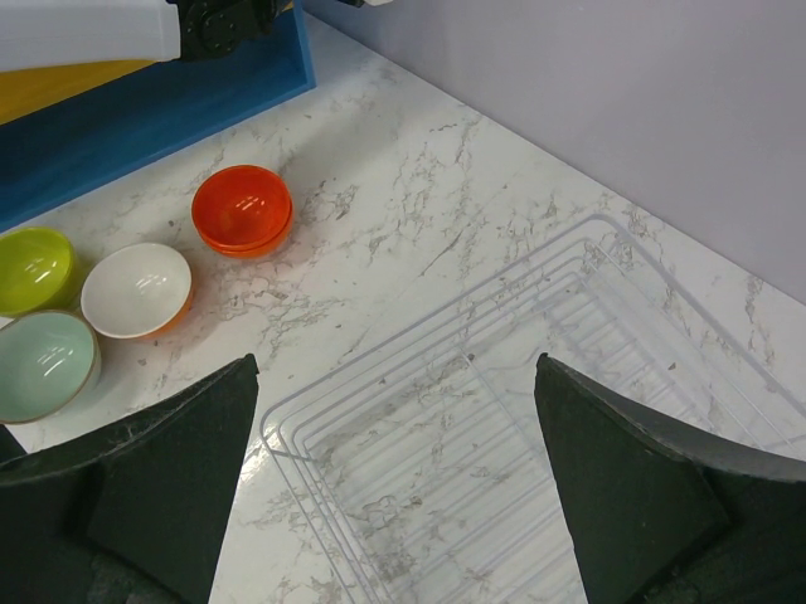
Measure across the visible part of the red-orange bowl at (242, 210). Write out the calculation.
True size ~ 11.2 cm
Edge pixels: (197, 231), (285, 187)
Apparent size = sqrt((285 - 197)**2 + (231 - 187)**2) = 98 px
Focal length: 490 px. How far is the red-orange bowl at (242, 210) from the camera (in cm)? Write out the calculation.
Depth = focal length * true size / apparent size = 490 * 11.2 / 98 = 56.0 cm
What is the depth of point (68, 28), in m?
0.367
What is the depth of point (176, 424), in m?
0.098
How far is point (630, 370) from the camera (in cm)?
54.9
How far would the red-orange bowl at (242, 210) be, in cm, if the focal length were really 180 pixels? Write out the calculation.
Depth = focal length * true size / apparent size = 180 * 11.2 / 98 = 20.6 cm
